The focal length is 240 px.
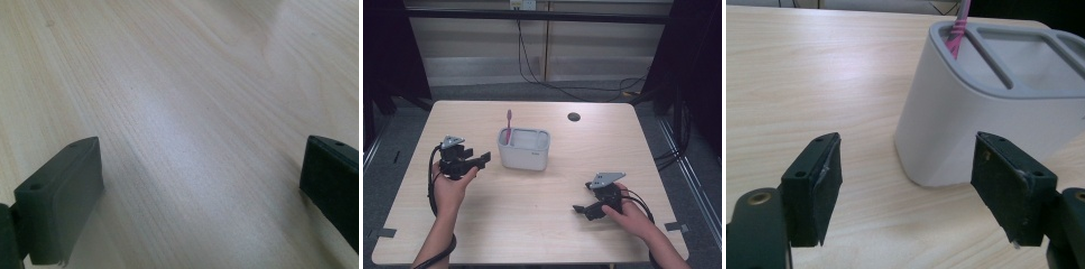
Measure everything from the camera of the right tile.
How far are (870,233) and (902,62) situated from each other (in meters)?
0.229

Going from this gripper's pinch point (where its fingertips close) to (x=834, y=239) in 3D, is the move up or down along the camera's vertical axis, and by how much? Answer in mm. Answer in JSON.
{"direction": "down", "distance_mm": 66}

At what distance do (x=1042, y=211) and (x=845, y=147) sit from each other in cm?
17.0

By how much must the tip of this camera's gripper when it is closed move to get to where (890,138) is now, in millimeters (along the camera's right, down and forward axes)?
(-15, -4, 122)

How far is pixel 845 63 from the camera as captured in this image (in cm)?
29.2

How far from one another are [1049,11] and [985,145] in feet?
4.278

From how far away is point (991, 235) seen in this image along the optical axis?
0.671 feet

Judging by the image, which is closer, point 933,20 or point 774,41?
point 774,41

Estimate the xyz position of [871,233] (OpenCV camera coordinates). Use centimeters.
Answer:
(-2.5, 7.3, 17.6)

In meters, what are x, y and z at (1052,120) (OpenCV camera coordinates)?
(0.096, -0.009, 0.168)

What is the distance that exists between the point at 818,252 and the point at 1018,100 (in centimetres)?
15.4

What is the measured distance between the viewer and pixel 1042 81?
22.7 cm

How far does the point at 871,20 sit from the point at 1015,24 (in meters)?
0.335

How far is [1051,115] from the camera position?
0.161 meters

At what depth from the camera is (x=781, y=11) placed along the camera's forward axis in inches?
12.99

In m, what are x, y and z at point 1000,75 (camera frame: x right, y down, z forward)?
(0.056, -0.035, 0.150)

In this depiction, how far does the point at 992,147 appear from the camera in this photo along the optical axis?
0.296 ft

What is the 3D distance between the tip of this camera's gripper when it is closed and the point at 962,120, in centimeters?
4.8

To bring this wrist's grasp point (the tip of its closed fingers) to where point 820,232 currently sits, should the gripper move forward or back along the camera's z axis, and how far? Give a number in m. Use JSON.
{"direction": "back", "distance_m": 0.040}

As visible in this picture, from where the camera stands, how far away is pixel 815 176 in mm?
70

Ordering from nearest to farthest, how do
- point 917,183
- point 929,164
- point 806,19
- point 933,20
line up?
point 929,164 → point 917,183 → point 806,19 → point 933,20

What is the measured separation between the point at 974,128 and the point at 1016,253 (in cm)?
12.2

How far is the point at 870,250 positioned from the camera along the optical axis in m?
0.169

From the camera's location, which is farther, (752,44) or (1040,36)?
(752,44)

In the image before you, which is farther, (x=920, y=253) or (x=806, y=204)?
(x=920, y=253)

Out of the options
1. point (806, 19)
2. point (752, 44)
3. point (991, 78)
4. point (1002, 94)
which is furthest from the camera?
point (806, 19)

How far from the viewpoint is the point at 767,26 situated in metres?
0.299
